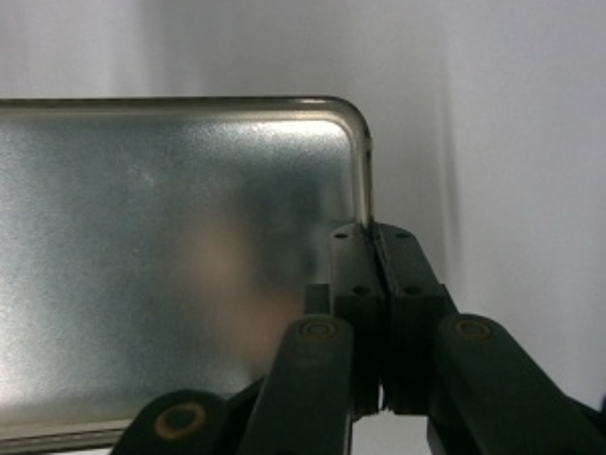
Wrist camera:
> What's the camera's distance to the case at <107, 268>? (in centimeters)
12.4
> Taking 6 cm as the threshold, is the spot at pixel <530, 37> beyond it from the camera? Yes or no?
yes
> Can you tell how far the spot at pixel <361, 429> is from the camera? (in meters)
0.156
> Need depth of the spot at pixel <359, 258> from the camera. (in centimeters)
9.0
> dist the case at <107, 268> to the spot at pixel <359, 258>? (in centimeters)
7.4
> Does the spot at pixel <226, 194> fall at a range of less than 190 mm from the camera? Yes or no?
yes
